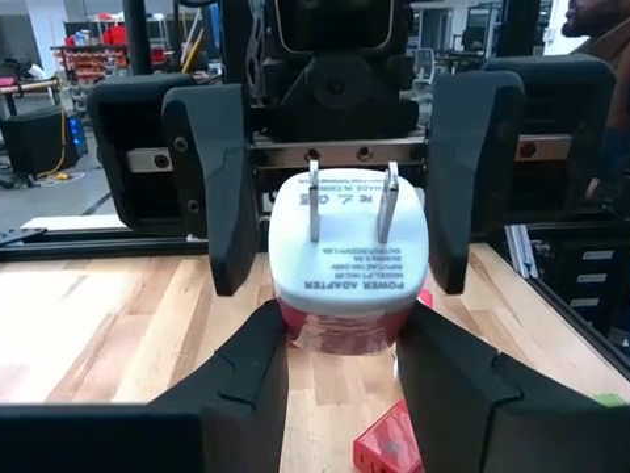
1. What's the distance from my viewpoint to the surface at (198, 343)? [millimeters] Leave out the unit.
432
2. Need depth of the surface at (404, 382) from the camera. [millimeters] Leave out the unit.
95
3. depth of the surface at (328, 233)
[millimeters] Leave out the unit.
80
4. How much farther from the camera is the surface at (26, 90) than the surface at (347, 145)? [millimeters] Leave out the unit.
4152
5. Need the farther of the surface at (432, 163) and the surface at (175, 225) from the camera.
surface at (175, 225)
